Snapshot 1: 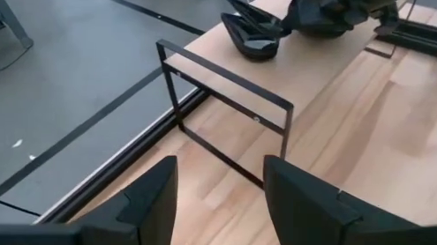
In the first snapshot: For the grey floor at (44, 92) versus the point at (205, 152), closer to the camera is the point at (205, 152).
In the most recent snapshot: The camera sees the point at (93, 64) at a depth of 201 centimetres.
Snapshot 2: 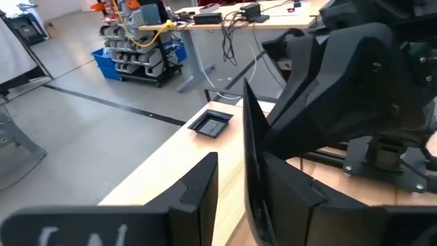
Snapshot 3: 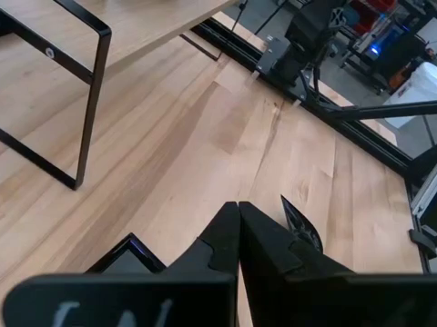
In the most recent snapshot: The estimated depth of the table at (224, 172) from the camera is 41 centimetres.
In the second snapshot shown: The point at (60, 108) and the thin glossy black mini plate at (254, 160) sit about 356 centimetres from each other.
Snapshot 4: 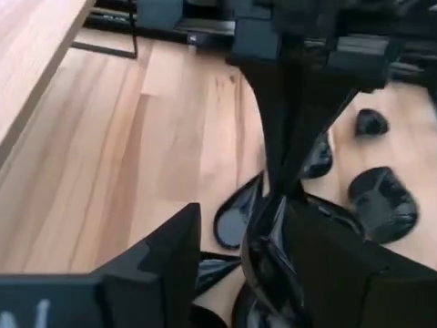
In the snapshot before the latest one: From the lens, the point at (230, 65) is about 61 centimetres away.
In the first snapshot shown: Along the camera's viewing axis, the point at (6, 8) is 200 centimetres out.
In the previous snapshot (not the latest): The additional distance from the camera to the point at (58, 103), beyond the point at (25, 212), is 9 centimetres.
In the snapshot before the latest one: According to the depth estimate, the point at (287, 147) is 52 centimetres from the camera.
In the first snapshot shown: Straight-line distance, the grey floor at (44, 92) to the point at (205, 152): 181 centimetres.
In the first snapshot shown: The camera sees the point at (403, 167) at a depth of 44 centimetres.
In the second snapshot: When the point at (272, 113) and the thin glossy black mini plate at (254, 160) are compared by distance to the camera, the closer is the thin glossy black mini plate at (254, 160).
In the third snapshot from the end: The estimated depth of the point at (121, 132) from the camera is 222 centimetres.
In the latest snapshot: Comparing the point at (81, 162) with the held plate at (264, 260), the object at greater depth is the point at (81, 162).
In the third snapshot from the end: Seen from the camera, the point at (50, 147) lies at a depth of 225 centimetres.
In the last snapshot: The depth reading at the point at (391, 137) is 44 centimetres.
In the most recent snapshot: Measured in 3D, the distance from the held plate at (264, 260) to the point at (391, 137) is 39 centimetres.
